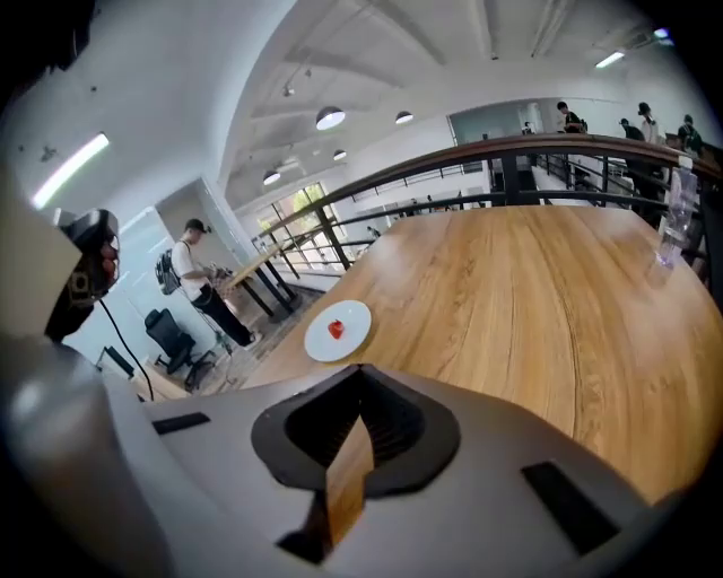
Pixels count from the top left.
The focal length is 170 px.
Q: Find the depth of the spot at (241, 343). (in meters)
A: 1.499 meters
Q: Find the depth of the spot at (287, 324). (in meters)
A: 1.681 meters
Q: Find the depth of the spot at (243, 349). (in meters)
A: 1.613 meters
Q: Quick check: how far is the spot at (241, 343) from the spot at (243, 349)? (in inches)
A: 6.8 inches
